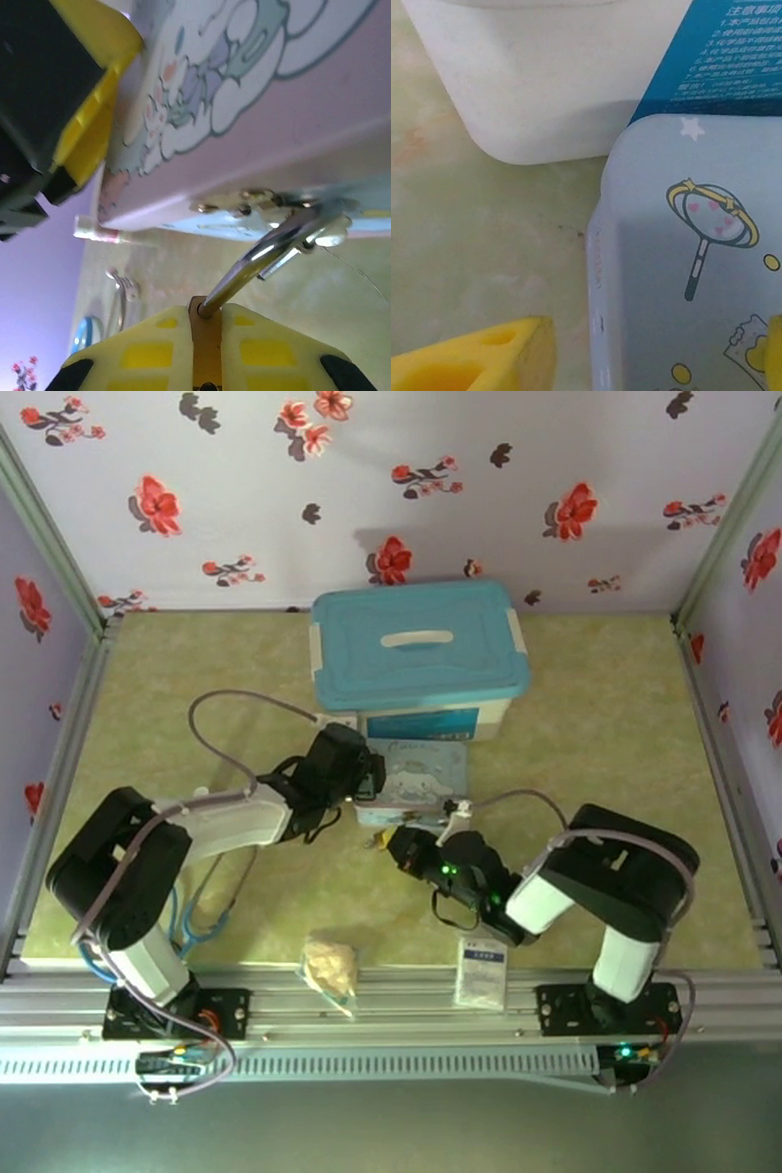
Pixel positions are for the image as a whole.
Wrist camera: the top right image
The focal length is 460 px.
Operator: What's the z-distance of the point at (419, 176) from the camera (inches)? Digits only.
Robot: 6.7
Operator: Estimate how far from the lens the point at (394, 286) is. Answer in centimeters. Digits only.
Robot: 15.9
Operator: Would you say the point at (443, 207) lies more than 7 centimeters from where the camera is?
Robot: Yes.
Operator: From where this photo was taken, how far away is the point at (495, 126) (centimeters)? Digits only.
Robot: 12.9
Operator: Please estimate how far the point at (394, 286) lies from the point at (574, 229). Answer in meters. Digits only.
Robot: 0.060
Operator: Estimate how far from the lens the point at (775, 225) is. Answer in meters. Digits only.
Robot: 0.099
